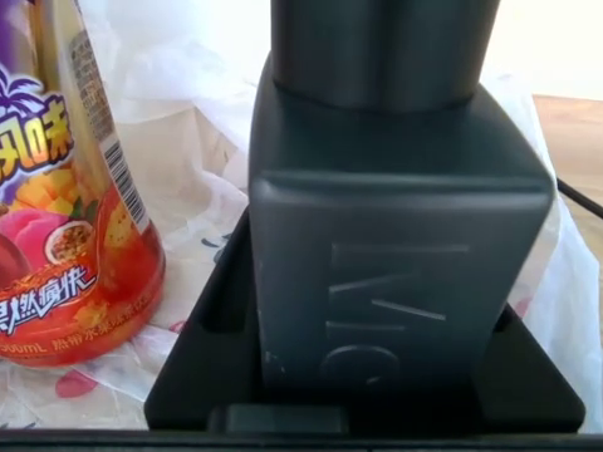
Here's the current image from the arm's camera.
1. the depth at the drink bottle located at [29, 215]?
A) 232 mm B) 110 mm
B
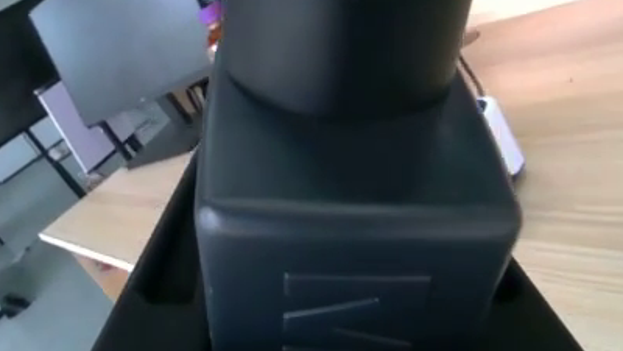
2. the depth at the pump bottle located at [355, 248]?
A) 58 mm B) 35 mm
A
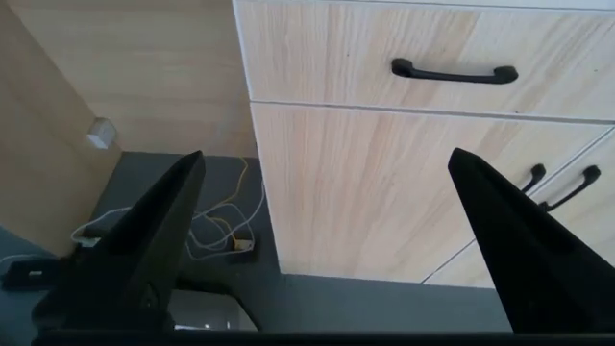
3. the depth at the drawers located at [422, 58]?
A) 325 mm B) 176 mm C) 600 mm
A
